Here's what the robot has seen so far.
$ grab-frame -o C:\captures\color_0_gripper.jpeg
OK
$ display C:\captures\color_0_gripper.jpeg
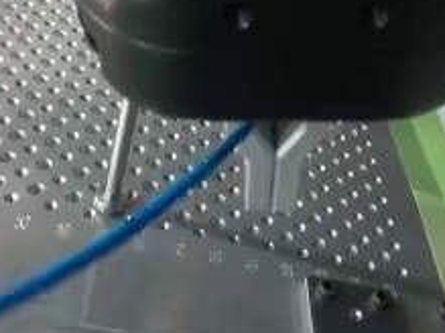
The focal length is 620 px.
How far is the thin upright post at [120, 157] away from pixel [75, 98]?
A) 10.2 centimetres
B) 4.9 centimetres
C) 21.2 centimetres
A) 10.2 centimetres

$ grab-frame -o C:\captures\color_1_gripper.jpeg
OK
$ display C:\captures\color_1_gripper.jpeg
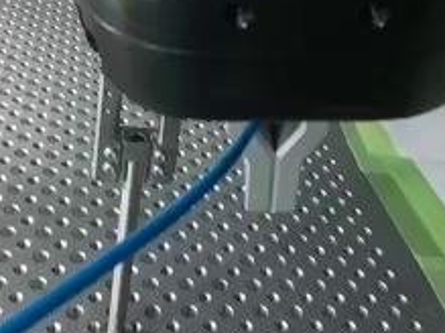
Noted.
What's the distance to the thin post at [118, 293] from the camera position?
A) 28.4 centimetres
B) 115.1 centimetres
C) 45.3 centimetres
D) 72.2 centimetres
A) 28.4 centimetres

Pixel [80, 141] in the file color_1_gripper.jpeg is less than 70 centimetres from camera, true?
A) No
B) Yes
B) Yes

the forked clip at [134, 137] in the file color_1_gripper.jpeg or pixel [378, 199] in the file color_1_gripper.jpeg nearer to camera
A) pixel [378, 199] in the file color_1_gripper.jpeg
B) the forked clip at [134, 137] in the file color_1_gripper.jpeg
B) the forked clip at [134, 137] in the file color_1_gripper.jpeg

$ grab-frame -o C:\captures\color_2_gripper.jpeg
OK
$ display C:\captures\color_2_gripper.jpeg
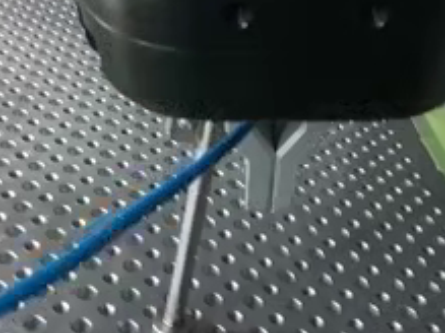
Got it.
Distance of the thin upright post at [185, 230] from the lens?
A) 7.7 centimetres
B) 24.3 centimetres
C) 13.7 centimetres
B) 24.3 centimetres

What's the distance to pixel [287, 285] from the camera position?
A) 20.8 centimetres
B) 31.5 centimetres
B) 31.5 centimetres

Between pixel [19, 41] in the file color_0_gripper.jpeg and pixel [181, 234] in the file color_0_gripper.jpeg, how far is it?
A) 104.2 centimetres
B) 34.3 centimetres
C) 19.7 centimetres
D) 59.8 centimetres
C) 19.7 centimetres

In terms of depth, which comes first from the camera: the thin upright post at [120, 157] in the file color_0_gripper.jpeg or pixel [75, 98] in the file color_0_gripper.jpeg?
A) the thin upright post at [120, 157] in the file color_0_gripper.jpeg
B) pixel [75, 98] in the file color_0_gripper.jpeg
A) the thin upright post at [120, 157] in the file color_0_gripper.jpeg

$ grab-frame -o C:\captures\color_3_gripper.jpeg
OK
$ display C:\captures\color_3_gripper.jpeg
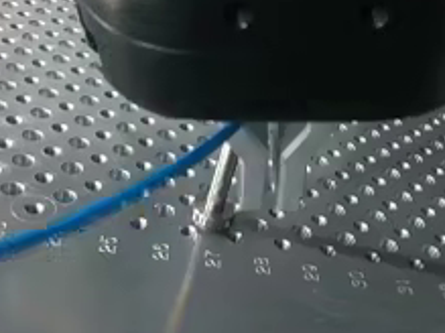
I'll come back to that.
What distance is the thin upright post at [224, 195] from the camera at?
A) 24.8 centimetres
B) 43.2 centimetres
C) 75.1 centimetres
A) 24.8 centimetres

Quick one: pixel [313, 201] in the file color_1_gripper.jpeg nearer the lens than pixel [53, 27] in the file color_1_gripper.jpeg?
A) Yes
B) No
A) Yes

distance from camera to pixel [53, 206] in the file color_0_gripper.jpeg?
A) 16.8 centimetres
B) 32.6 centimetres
B) 32.6 centimetres

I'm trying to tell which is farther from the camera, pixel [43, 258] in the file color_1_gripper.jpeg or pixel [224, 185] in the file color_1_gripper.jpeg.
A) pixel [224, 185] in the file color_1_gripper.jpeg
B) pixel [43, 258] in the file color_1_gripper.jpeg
A) pixel [224, 185] in the file color_1_gripper.jpeg

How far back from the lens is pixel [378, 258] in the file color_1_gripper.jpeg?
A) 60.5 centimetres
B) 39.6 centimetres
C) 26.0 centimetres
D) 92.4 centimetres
B) 39.6 centimetres

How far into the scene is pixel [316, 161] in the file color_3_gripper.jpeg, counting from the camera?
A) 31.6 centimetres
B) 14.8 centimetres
A) 31.6 centimetres

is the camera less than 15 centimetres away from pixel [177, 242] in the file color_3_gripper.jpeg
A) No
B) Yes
A) No

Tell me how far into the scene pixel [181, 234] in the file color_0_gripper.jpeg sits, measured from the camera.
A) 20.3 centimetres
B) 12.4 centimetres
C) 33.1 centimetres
C) 33.1 centimetres

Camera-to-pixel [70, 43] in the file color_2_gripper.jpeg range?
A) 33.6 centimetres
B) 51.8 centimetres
B) 51.8 centimetres

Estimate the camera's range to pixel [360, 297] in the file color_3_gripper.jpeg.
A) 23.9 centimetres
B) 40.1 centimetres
A) 23.9 centimetres

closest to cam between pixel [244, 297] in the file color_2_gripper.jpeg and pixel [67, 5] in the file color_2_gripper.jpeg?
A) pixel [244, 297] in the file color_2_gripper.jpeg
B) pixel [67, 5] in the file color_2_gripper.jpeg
A) pixel [244, 297] in the file color_2_gripper.jpeg

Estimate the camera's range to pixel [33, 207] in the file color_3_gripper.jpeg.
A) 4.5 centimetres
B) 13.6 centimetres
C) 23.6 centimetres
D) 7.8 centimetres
C) 23.6 centimetres

